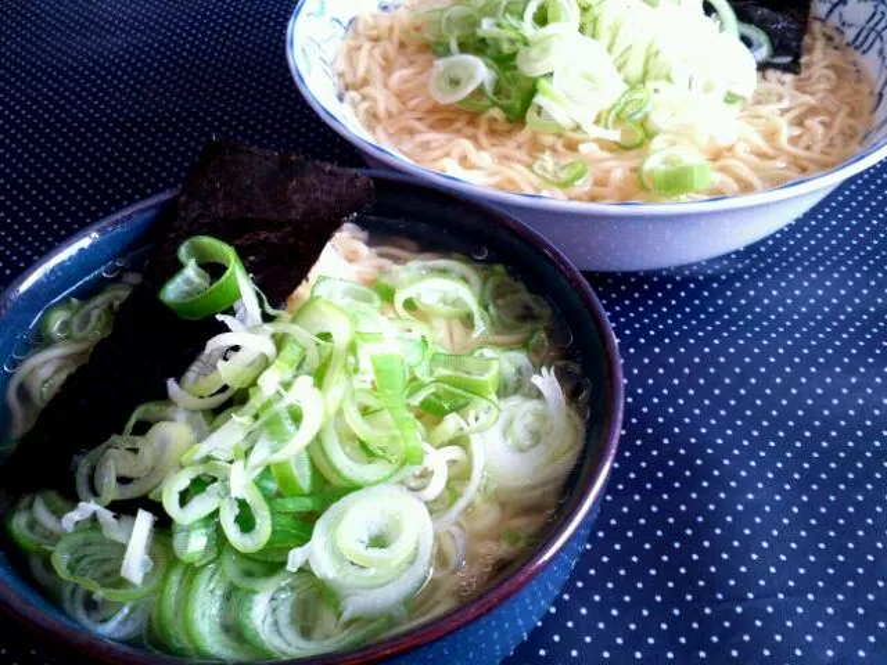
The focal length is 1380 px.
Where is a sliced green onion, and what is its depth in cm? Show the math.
Location: (301, 621)
Edges: (239, 613), (390, 626)
Apparent size = sqrt((390 - 239)**2 + (626 - 613)**2) = 152 px
Physical size ~ 3.3 cm
Distance = focal length * physical size / apparent size = 1380 * 3.3 / 152 = 30.0 cm
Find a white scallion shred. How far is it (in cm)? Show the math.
Location: (139, 549)
Edges: (133, 583), (146, 510)
Apparent size = sqrt((146 - 133)**2 + (583 - 510)**2) = 74 px
Physical size ~ 1.6 cm
Distance = focal length * physical size / apparent size = 1380 * 1.6 / 74 = 29.8 cm
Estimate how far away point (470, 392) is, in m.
0.326
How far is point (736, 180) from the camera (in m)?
0.434
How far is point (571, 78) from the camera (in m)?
0.439
